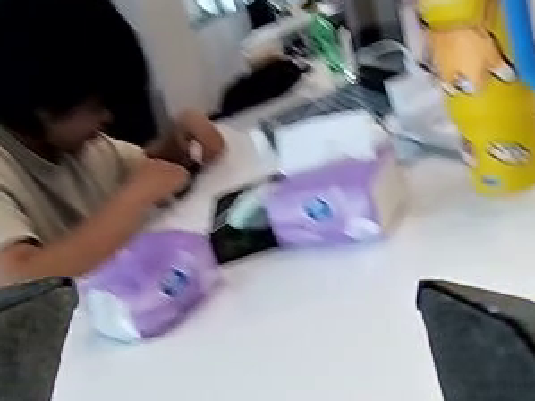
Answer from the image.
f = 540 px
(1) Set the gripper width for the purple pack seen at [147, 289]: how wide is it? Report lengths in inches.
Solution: Approximately 3.6 in.
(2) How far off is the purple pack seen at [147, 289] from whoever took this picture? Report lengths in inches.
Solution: Roughly 20.4 in from the viewpoint.
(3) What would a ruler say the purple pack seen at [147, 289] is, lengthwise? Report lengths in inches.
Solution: Best guess, 5.5 in.
